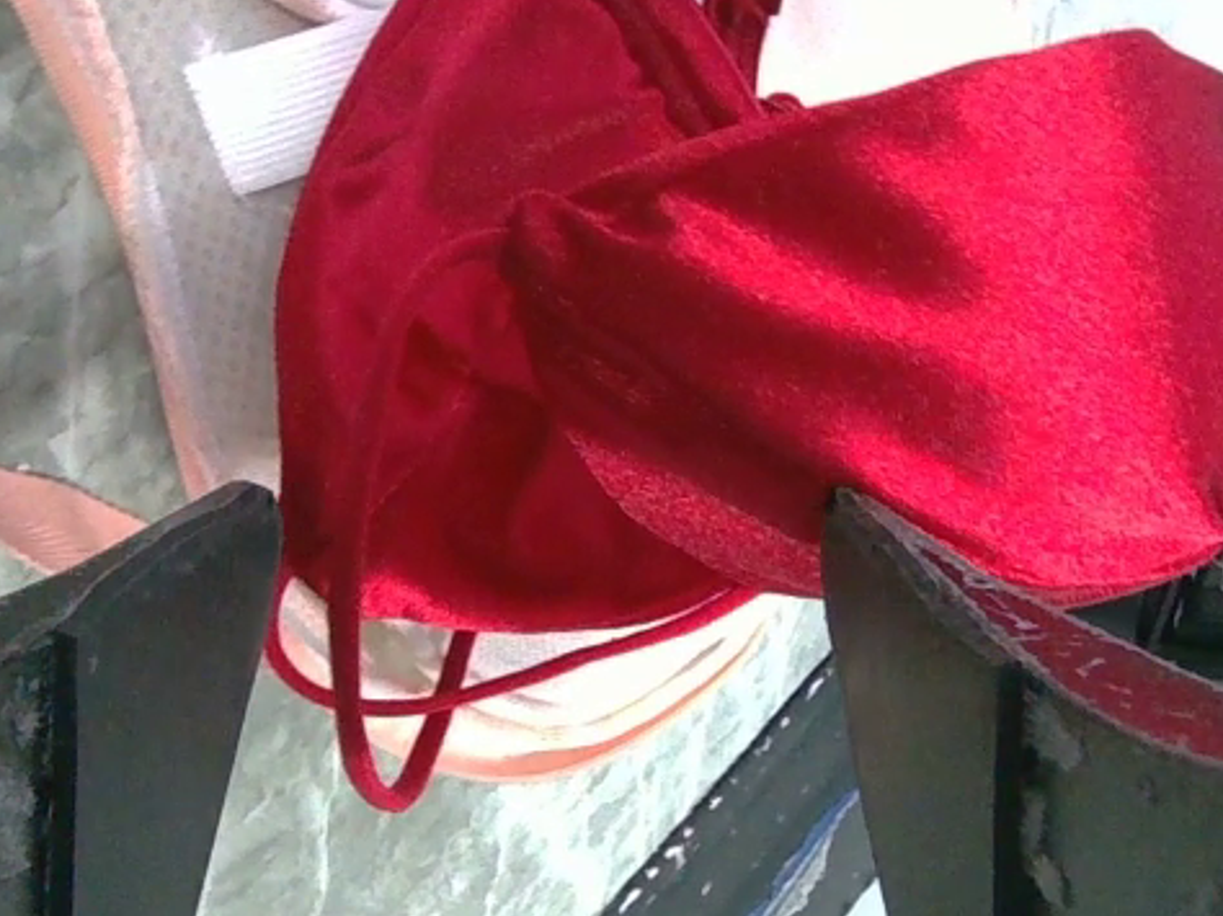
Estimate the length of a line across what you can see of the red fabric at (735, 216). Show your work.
Actual size: about 13.3 cm
Opposite edges: (278, 352), (1214, 75)
Size in pixels = sqrt((1214 - 278)^2 + (352 - 75)^2) = 976 px
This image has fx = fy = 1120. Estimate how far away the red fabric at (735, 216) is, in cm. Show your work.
Distance from the camera = focal length * actual size / size in pixels = 1120 * 13.3 / 976 = 15.3 cm
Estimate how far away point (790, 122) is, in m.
0.14
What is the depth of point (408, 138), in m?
0.18
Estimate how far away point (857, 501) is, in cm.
13.5
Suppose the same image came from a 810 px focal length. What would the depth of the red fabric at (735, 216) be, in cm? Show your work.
Distance from the camera = focal length * actual size / size in pixels = 810 * 13.3 / 976 = 11.0 cm
